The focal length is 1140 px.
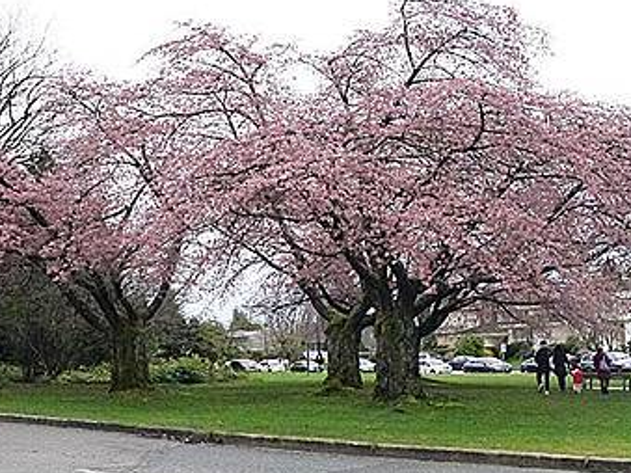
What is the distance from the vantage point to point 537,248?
23424 mm

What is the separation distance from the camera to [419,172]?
2456cm

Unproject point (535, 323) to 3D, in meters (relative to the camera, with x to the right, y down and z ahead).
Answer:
(8.12, 3.20, 41.71)

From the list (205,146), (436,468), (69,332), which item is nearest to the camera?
(436,468)

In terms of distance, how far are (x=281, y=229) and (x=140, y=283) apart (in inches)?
353

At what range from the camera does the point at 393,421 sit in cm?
2124

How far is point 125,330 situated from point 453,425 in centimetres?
1492

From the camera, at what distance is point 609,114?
83.6 ft

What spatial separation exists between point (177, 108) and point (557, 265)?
433 inches

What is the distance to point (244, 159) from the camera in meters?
23.6

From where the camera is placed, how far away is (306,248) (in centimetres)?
2820

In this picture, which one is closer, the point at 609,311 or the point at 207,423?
the point at 207,423

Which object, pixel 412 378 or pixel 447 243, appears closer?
pixel 447 243

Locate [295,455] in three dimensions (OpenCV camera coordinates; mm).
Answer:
(-293, 3124, 16285)

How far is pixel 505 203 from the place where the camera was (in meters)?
23.4

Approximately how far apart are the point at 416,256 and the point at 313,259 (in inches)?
292

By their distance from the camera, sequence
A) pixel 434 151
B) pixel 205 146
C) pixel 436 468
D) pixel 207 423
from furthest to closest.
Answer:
pixel 205 146 → pixel 434 151 → pixel 207 423 → pixel 436 468

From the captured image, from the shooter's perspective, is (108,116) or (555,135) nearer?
(555,135)

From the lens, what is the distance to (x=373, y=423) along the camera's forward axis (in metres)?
20.7

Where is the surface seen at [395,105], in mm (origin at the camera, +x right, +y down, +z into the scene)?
(1694, -2773, 24152)

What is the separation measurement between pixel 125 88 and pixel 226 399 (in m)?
8.73

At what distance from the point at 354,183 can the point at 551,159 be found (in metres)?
4.33

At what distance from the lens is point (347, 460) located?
15514mm
